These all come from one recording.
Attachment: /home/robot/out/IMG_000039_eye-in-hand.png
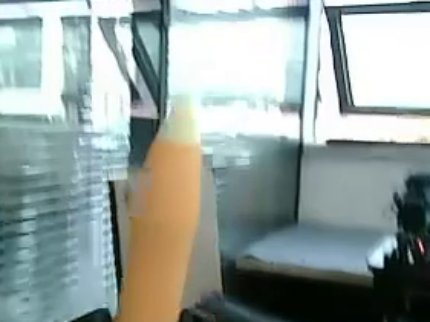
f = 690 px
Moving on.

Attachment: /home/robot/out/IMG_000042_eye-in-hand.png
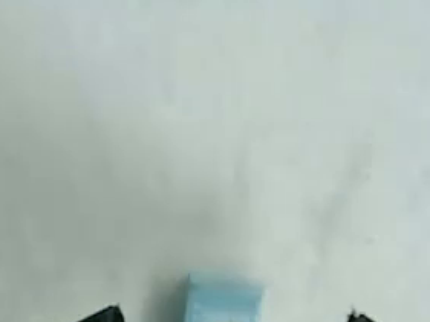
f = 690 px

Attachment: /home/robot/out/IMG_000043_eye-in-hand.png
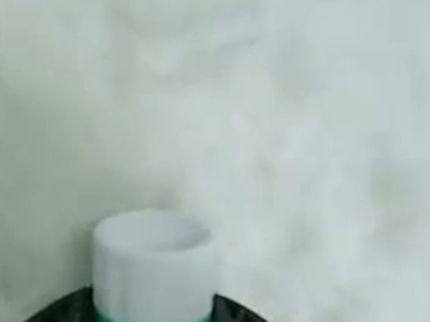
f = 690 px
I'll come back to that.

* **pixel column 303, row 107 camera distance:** 12 centimeters
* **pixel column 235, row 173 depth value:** 12 centimeters
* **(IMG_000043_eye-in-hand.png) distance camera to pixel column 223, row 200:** 13 centimeters
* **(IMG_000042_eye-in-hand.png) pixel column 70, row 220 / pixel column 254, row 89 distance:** 6 centimeters
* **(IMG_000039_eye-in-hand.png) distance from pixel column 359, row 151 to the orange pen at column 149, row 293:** 182 centimeters
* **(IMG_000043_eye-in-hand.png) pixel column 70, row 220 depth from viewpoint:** 13 centimeters
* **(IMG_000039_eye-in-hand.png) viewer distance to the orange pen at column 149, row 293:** 13 centimeters
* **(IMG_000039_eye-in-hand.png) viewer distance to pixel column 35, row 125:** 103 centimeters
